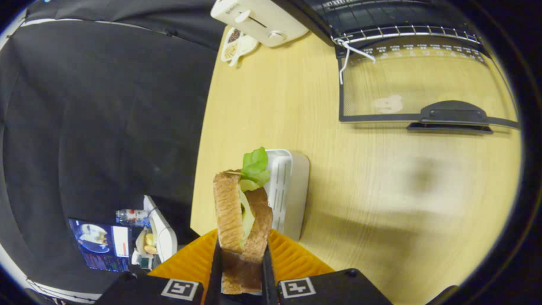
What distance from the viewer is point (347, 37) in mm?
202

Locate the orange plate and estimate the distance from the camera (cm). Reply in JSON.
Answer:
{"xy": [296, 261], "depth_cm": 8.8}

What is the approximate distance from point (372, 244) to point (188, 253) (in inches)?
8.40

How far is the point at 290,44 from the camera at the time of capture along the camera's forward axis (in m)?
0.343

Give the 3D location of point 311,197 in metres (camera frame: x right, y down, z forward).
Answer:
(0.061, 0.074, 0.264)

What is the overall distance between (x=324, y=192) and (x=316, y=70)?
233mm

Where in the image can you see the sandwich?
(241,217)

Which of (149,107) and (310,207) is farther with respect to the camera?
(149,107)

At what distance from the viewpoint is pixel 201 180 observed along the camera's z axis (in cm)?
46.6

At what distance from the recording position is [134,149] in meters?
0.679

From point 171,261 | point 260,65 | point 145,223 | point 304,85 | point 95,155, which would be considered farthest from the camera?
point 145,223

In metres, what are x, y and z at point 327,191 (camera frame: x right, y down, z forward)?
(0.080, 0.060, 0.251)

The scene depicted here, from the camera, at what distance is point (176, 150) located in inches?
31.90

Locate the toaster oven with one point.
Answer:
[378, 5]

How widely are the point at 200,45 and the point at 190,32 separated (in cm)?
11.0

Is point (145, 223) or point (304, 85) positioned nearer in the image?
point (304, 85)

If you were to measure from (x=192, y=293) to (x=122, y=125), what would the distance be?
0.842m

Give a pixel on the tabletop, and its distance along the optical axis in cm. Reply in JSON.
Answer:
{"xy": [390, 205], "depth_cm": 18.9}

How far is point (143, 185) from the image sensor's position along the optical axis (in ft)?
2.456

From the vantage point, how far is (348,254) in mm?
200

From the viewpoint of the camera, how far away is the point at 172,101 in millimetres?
729
